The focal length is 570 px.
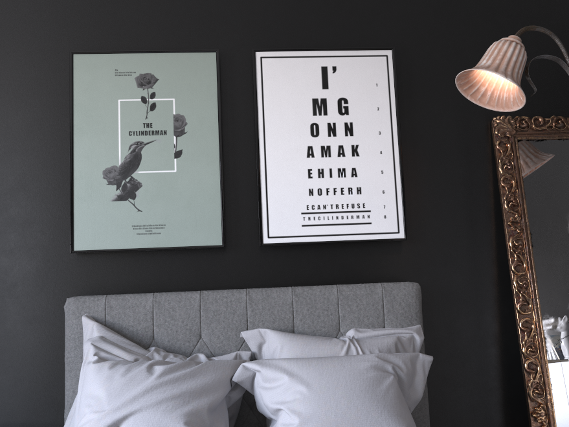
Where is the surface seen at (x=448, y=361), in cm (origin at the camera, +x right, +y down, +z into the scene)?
(87, 79, 304)

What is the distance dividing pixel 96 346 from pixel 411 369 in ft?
4.61

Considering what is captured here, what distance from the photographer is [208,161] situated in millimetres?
3050

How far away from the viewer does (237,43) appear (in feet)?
10.5

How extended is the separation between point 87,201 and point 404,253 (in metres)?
1.70

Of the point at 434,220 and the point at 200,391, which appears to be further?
the point at 434,220

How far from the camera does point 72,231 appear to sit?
294 cm

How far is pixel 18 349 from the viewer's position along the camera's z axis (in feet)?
9.51

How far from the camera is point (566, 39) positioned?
3.34 metres

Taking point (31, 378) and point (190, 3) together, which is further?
point (190, 3)

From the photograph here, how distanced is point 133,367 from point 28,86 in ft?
5.47

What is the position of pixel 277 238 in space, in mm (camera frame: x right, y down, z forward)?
(-37, 133, 3017)

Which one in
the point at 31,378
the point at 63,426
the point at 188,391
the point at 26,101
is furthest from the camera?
the point at 26,101

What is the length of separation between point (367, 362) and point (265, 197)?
3.47 feet

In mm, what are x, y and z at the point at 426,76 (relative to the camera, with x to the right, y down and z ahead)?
(803, -769, 3253)

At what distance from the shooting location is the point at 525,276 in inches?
118

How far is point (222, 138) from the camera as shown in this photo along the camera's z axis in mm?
3124

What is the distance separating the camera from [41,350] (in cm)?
290

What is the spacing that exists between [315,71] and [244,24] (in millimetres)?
483

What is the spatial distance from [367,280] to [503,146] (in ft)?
3.51

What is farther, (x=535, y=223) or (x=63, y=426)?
(x=535, y=223)

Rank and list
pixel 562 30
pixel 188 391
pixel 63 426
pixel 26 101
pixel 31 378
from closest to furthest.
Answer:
pixel 188 391
pixel 63 426
pixel 31 378
pixel 26 101
pixel 562 30

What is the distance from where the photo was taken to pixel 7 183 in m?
3.01
